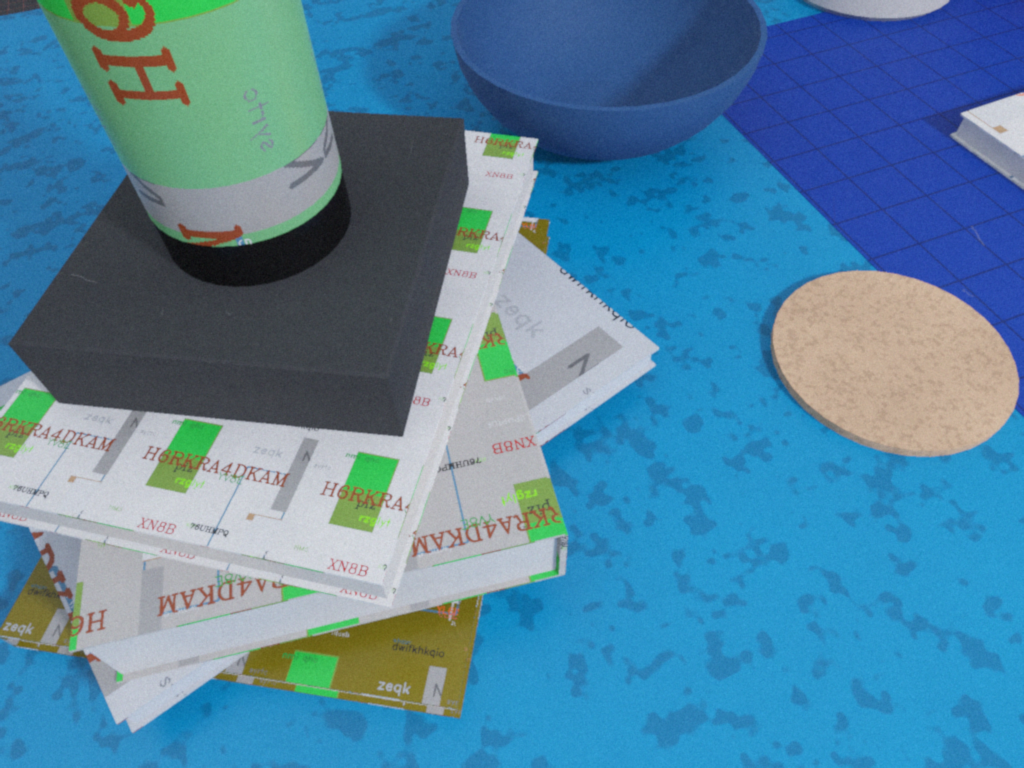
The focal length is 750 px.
Q1. So how far away from us is the bowl seen at <607, 68> in this picture, in cm?
A1. 43.7 centimetres

Q2. Which of the box seen at <277, 333> and the spot at pixel <331, 657> is the camera farther from?
A2. The spot at pixel <331, 657>

Q3. Could you estimate how far the spot at pixel <801, 261> is from the camera, in cm?
A3. 34.5 centimetres

Q4. What's the camera's distance to the coaster seen at <894, 363>, in cm?
A4. 30.2 centimetres

